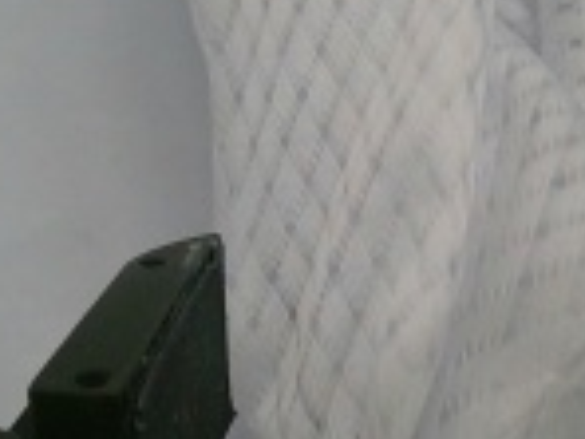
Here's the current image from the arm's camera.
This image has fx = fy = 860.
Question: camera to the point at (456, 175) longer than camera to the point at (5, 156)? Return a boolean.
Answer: false

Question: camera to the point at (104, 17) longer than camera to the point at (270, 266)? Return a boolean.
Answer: true

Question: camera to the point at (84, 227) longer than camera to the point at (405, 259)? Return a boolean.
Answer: true

